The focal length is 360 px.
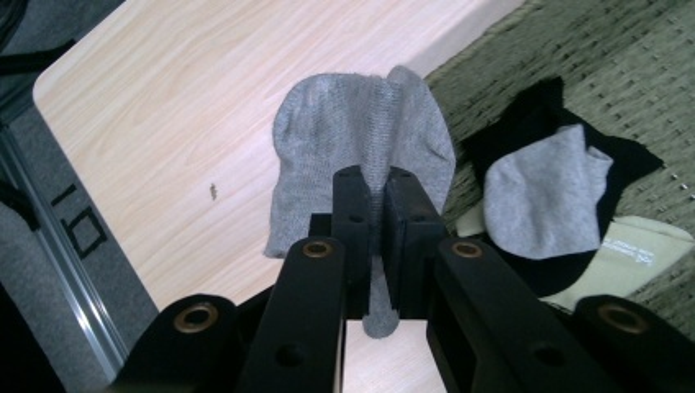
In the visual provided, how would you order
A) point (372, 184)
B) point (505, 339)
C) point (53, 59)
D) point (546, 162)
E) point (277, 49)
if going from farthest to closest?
point (53, 59), point (277, 49), point (546, 162), point (372, 184), point (505, 339)

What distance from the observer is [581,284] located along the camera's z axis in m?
0.265

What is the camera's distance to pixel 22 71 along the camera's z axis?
1.073m

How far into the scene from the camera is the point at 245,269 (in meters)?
0.328

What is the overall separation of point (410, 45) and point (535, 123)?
0.126m

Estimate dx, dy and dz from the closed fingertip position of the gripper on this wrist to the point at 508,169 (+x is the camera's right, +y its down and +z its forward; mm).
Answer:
(101, -21, 133)

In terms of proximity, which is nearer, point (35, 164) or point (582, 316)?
point (582, 316)

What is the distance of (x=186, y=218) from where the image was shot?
0.340 metres

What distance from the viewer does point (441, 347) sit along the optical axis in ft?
0.252

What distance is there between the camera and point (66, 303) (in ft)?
3.553

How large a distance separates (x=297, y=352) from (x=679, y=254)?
0.325m

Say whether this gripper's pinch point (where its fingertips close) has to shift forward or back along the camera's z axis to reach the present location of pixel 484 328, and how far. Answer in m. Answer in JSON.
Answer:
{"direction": "back", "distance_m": 0.055}

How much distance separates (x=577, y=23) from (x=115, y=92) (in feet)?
1.416

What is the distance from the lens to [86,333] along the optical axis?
3.500 feet

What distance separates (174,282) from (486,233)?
283mm

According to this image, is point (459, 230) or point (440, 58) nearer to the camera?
point (459, 230)

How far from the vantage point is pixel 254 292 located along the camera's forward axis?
1.069ft

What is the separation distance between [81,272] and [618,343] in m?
1.352

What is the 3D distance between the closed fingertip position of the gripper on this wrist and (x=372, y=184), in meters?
0.006

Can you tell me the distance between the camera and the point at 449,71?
19.4 cm

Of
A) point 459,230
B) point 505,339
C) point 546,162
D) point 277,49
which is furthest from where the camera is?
point 277,49

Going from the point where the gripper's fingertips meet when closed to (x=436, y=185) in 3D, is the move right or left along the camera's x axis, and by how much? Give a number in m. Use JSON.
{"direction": "right", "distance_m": 0.030}

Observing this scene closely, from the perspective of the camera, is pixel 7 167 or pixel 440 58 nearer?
pixel 440 58

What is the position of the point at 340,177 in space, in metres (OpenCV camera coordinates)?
(-0.002, -0.006, 0.116)

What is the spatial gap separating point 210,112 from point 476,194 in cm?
25.6

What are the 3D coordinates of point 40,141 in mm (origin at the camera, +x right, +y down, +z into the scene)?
(-983, -177, 1128)

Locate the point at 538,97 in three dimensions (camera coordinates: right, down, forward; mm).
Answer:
(152, -79, 282)
